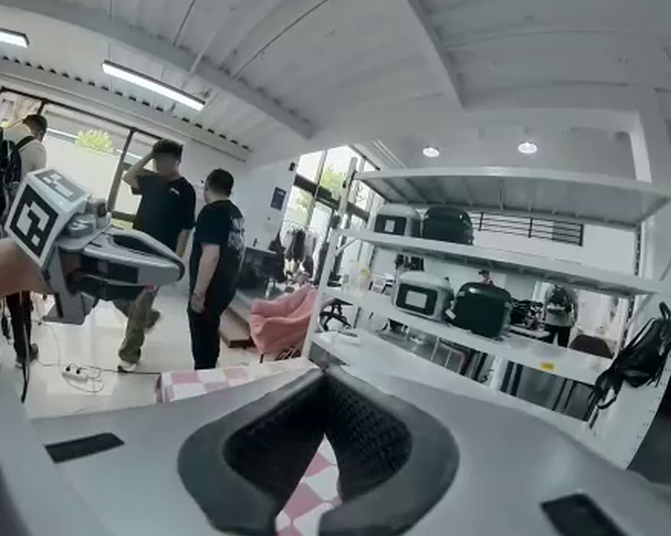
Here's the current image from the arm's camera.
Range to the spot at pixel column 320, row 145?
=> 2848mm
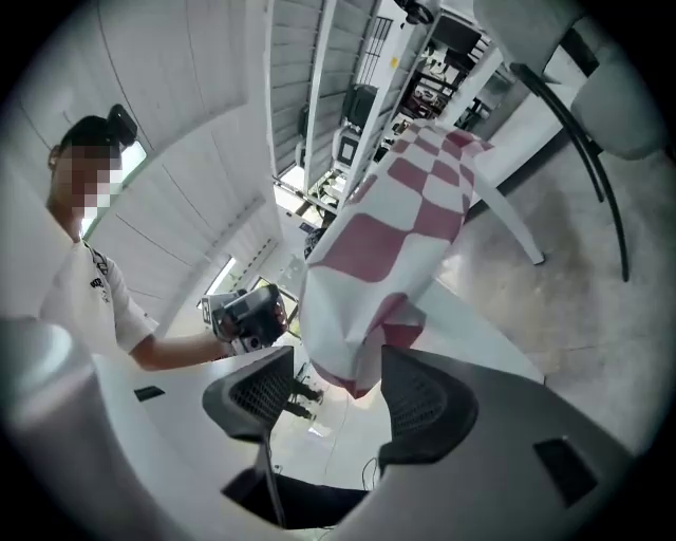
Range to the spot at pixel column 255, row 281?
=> 4478mm
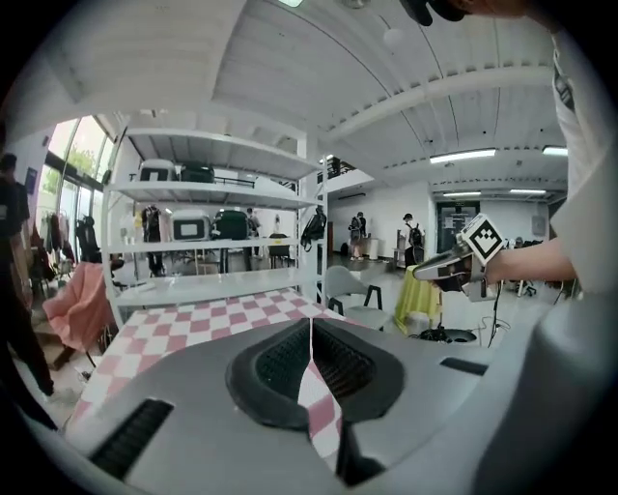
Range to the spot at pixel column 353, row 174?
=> 4092mm
